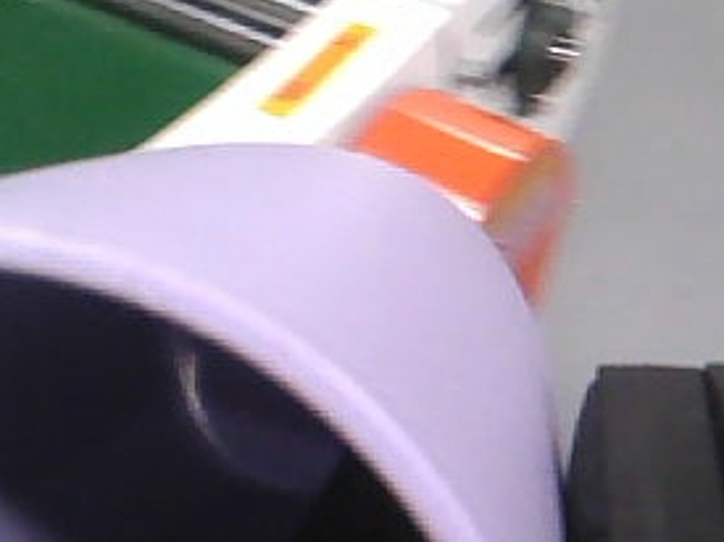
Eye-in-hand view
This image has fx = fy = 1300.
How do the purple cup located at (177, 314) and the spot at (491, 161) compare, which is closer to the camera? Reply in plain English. Of the purple cup located at (177, 314) and the spot at (491, 161), nearest the camera position is the purple cup located at (177, 314).
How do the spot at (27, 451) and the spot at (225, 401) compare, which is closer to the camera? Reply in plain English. Of the spot at (27, 451) and the spot at (225, 401), nearest the camera position is the spot at (27, 451).
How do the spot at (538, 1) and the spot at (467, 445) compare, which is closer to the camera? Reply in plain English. Of the spot at (538, 1) and the spot at (467, 445), nearest the camera position is the spot at (467, 445).
